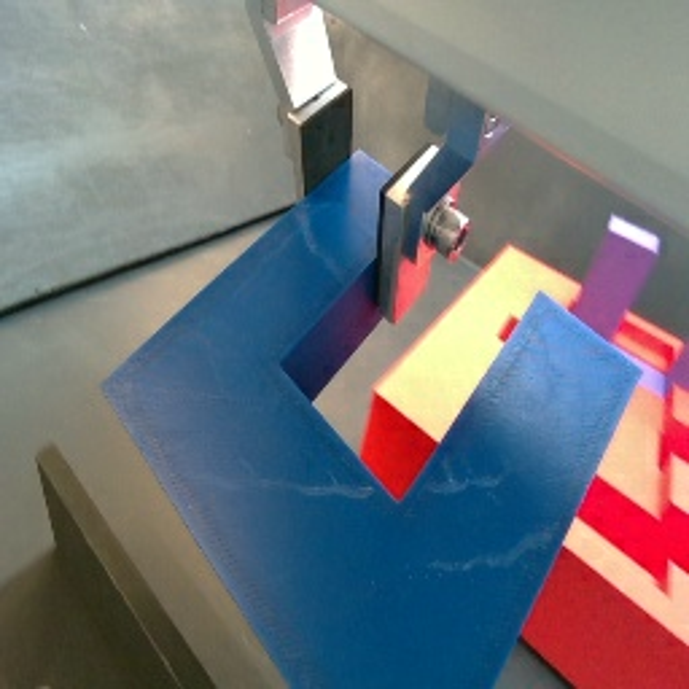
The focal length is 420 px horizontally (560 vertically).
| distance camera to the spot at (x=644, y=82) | 6 centimeters |
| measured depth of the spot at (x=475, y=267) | 46 centimeters |
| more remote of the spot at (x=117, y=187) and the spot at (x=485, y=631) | The spot at (x=117, y=187) |
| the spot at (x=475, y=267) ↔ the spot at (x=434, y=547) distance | 40 centimeters |
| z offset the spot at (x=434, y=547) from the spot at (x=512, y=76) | 3 centimeters |
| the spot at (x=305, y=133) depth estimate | 13 centimeters |
